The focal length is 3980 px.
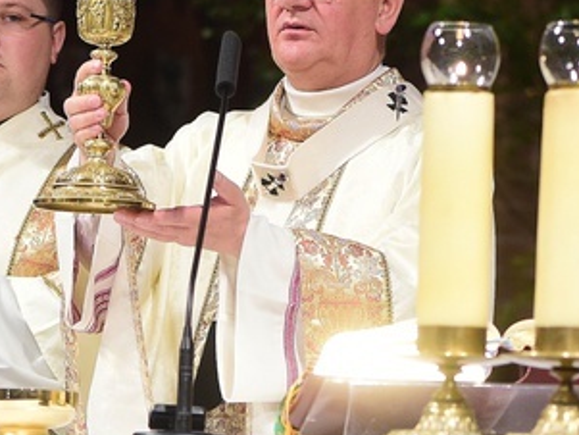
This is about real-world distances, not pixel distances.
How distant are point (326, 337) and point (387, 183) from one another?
0.86 m

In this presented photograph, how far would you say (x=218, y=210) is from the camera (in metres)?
6.21

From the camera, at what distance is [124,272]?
280 inches

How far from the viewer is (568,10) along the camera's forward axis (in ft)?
40.5

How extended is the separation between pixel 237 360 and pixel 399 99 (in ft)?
4.43

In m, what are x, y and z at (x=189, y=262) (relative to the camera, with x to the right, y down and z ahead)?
(-0.18, 0.08, 7.36)

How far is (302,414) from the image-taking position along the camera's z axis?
5238mm

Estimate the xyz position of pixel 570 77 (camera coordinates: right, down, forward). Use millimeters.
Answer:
(321, -160, 4555)

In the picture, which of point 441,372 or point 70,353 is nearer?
point 441,372

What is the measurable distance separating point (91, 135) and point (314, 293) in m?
0.74

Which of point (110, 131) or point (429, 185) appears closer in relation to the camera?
point (429, 185)

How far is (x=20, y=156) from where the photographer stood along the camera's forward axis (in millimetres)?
8137

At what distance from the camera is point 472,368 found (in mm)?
5196

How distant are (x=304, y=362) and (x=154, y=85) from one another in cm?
632

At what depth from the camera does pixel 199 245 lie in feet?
17.9

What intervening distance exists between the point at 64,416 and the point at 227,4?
23.7 ft

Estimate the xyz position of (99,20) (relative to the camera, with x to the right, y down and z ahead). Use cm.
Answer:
(-28, -29, 586)

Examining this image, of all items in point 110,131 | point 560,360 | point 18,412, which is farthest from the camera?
point 110,131

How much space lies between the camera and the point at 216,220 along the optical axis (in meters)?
6.24

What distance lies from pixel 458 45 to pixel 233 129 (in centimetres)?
340

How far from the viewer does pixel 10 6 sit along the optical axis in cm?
796

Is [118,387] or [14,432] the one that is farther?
[118,387]

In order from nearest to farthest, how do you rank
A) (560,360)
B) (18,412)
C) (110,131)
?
1. (560,360)
2. (18,412)
3. (110,131)
